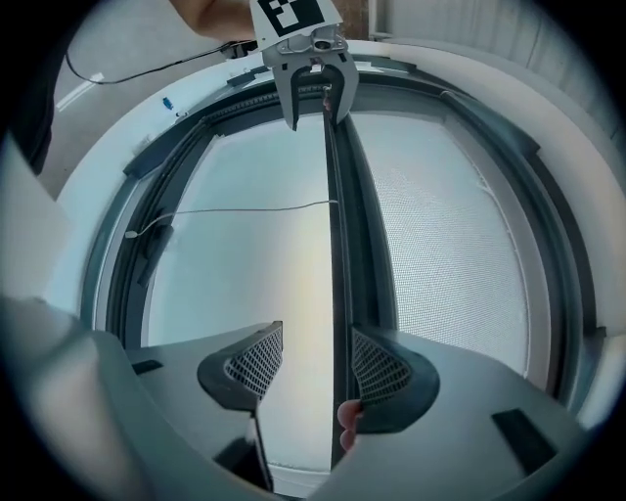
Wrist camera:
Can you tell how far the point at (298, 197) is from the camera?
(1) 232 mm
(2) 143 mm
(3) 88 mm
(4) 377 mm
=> (1)
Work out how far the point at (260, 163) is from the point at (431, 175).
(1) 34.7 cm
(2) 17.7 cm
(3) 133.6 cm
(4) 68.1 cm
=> (1)
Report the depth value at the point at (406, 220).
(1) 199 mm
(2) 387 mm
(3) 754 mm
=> (1)
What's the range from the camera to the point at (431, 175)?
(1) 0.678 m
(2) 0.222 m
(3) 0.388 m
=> (2)
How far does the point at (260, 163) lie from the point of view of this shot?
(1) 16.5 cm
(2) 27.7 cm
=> (2)
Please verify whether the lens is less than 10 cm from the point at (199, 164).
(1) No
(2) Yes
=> (1)
